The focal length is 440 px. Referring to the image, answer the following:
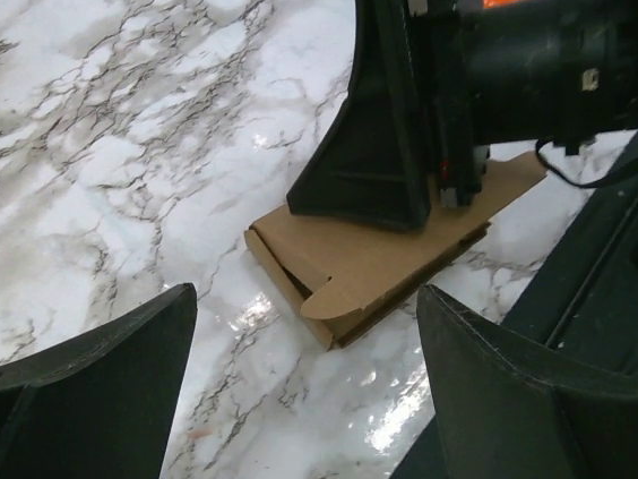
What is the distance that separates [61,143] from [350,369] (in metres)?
0.23

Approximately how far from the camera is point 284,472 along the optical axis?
233 millimetres

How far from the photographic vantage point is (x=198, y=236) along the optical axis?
27.8 centimetres

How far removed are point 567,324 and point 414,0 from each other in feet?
0.80

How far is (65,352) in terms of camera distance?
88 millimetres

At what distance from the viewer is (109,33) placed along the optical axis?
33.1 cm

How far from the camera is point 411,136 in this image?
0.18 meters

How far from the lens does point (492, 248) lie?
31.1 cm

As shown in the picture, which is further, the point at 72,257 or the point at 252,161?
the point at 252,161

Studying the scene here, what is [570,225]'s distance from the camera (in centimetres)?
33.2

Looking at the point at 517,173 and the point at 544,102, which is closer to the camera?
the point at 544,102

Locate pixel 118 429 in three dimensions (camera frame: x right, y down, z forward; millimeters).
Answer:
(-43, 41, 94)

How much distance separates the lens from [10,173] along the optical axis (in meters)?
0.27

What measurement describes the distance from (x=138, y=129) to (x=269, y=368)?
18.3cm

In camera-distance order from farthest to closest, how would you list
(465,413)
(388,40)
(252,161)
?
(252,161), (388,40), (465,413)

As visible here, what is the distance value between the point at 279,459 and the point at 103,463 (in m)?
0.17

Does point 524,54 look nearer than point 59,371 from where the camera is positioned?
No

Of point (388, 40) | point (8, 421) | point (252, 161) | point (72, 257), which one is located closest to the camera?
point (8, 421)

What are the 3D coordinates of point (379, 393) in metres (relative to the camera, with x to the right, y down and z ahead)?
(0.035, 0.090, 0.258)

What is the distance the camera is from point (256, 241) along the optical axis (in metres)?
0.26

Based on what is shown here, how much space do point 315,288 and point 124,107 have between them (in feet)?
0.64

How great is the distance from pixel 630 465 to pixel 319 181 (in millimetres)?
183

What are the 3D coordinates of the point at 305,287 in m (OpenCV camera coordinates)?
(-0.007, 0.027, 0.249)
